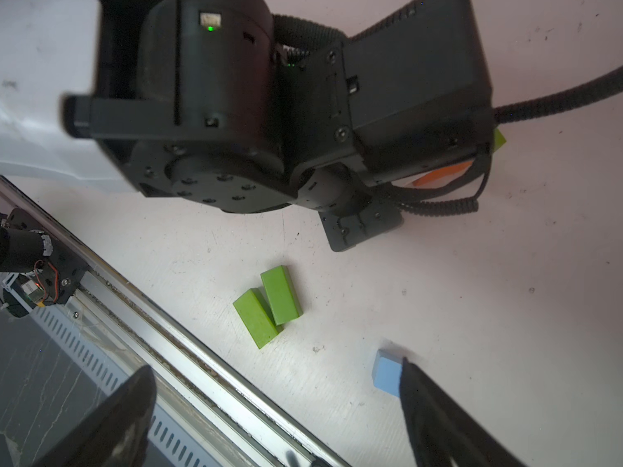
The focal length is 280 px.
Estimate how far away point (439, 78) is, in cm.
10.8
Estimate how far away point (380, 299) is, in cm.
33.4
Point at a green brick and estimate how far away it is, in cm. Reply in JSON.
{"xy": [278, 287], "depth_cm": 33.5}
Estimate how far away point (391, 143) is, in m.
0.13
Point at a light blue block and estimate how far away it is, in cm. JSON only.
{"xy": [388, 365], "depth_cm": 29.3}
